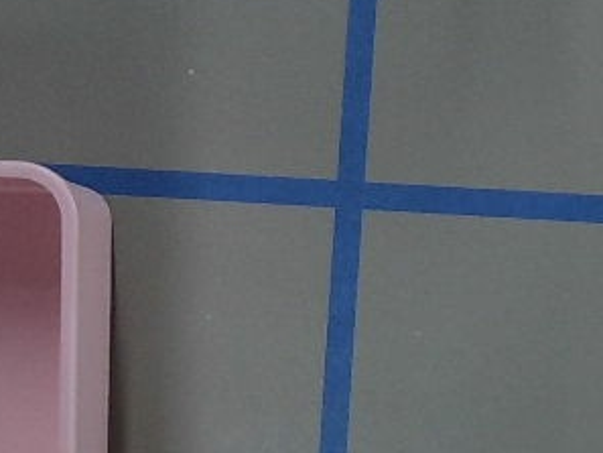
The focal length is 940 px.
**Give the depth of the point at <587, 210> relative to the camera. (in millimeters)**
347

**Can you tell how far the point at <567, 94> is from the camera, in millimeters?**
344

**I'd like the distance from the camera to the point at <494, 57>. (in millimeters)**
342

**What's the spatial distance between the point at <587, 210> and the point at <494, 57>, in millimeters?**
65

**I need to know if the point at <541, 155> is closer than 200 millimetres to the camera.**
no

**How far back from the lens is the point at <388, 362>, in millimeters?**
349

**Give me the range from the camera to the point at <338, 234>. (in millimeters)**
345

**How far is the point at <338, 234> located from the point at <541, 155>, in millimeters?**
79

